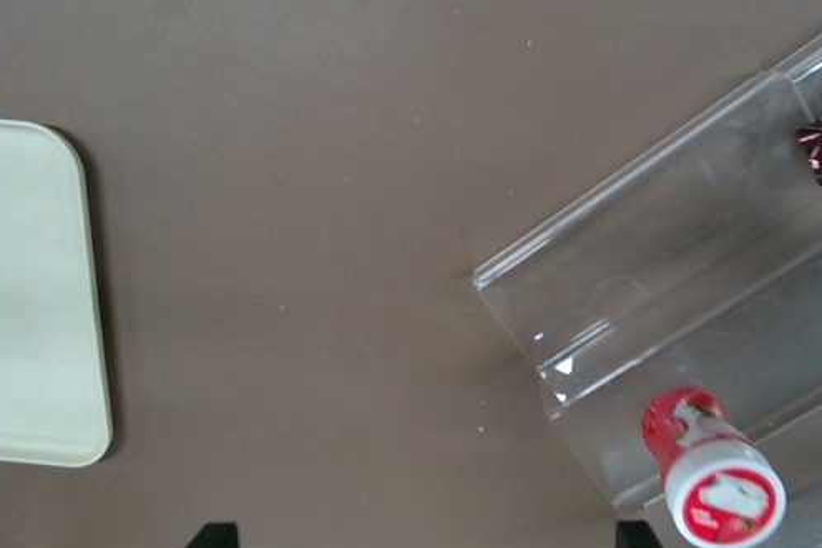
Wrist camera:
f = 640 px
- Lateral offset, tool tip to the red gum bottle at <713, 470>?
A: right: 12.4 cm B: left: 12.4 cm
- A: right: 12.4 cm
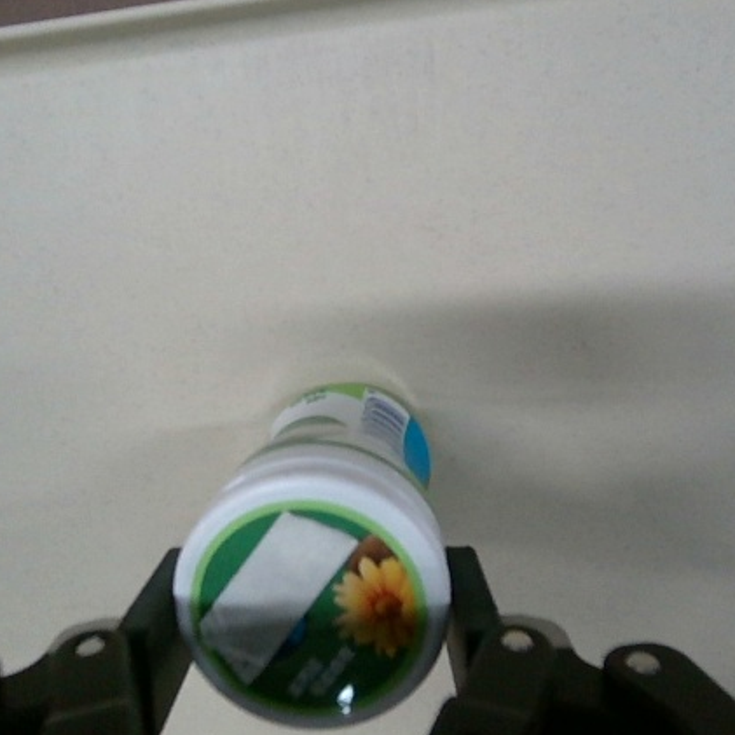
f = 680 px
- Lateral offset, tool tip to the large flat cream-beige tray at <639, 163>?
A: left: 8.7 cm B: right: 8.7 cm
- B: right: 8.7 cm
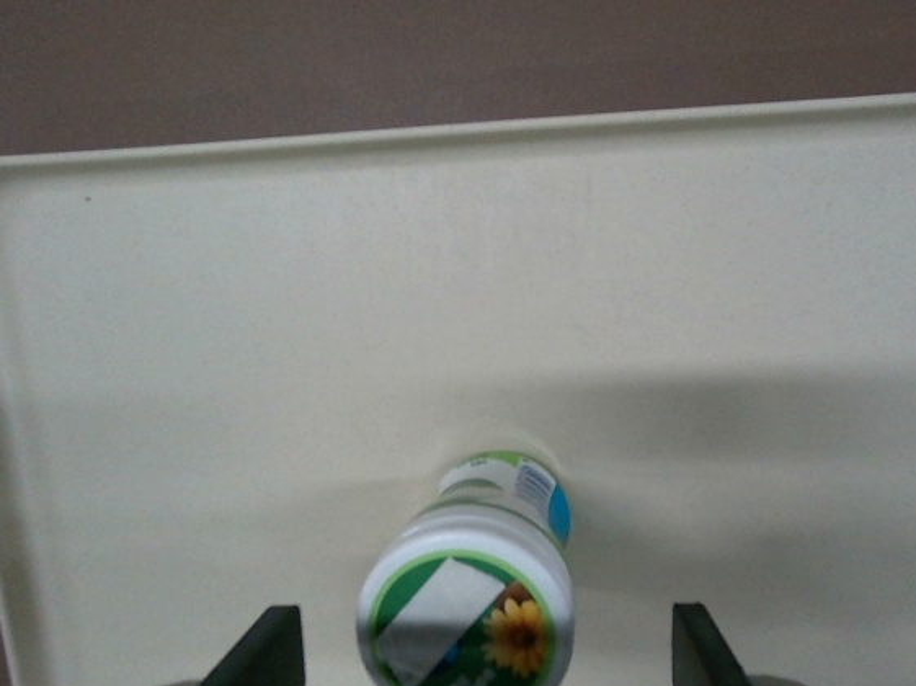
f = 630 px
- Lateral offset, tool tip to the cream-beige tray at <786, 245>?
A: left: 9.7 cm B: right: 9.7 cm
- B: right: 9.7 cm
